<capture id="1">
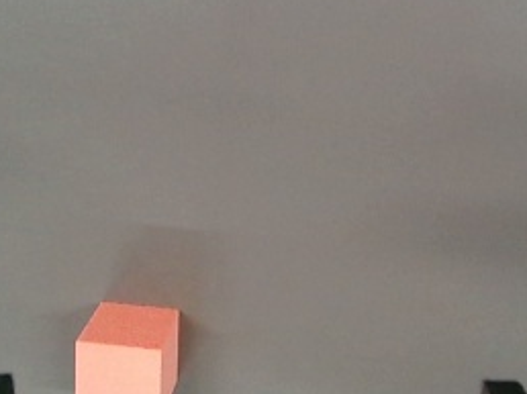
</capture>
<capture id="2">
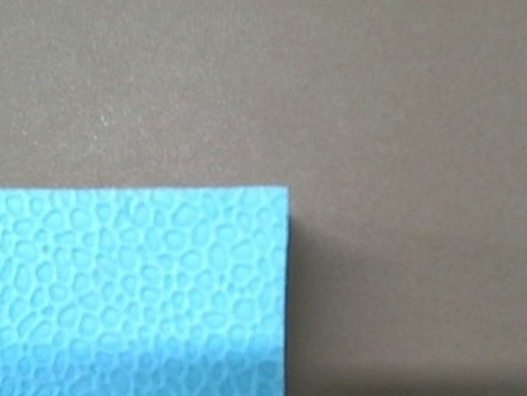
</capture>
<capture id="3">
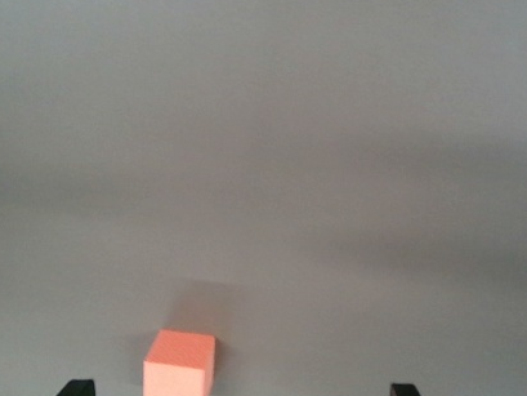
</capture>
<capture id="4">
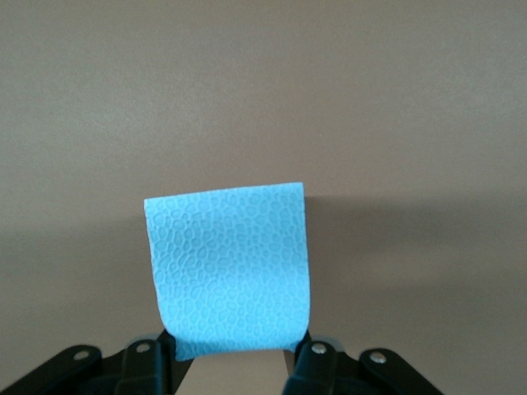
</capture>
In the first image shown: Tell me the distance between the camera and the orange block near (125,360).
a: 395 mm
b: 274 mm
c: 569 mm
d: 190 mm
c

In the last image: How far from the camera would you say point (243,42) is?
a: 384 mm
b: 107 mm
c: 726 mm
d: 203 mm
d

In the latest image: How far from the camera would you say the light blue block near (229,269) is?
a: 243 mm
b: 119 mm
b

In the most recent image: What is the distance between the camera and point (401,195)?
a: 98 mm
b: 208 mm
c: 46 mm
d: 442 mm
b

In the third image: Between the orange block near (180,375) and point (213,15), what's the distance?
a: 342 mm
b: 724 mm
a

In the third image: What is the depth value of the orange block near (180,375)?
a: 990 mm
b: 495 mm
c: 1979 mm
b

